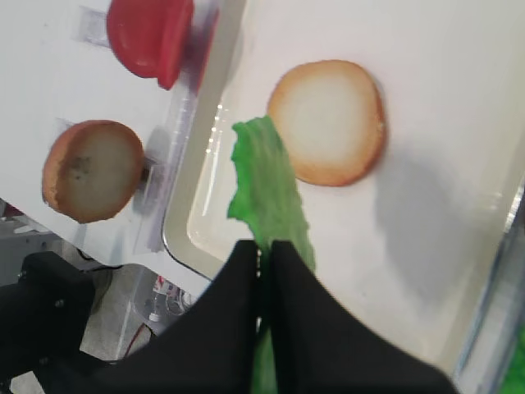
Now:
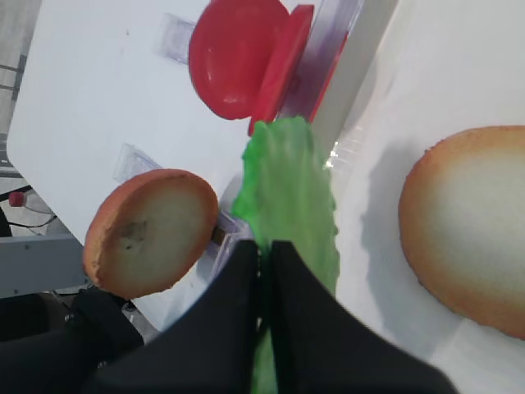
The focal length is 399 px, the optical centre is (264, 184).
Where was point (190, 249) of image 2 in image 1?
[125, 184]
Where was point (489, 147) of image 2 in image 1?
[309, 75]
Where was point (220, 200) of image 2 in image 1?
[145, 147]
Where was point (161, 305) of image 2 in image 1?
[105, 242]
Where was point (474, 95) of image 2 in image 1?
[303, 47]
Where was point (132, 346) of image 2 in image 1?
[84, 282]
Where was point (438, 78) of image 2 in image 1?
[282, 38]
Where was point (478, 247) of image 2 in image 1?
[309, 137]
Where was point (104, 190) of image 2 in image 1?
[40, 161]
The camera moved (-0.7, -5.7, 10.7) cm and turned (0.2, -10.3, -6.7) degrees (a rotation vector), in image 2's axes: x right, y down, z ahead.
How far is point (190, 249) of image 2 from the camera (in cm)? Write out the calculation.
In image 1: (125, 184)
Lens distortion: small
With the camera's turn undone = (125, 184) rotated by (-0.2, 10.3, 6.7) degrees = (202, 174)
Shift in y = 174 - 249 = -75 px
Pixels from centre = 174 - 184 = -10 px
Depth = (focal length × move down - pixels from centre × move ahead) / shift = (399 × (-5.7) - (-10) × 10.7) / (-75) = (-2274.3 - (-107)) / (-75) = -2167.3 / (-75) = 28.9 cm
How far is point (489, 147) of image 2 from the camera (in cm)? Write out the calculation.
In image 1: (309, 75)
Lens distortion: small
With the camera's turn undone = (309, 75) rotated by (-0.2, 10.3, 6.7) degrees = (397, 83)
Shift in x = 397 - 489 = -92 px
Pixels from centre = 397 - 264 = 133 px
Depth = (focal length × move right - pixels from centre × move ahead) / shift = (399 × (-0.7) - 133 × 10.7) / (-92) = (-279.3 - 1423.1) / (-92) = -1702.4 / (-92) = 18.5 cm
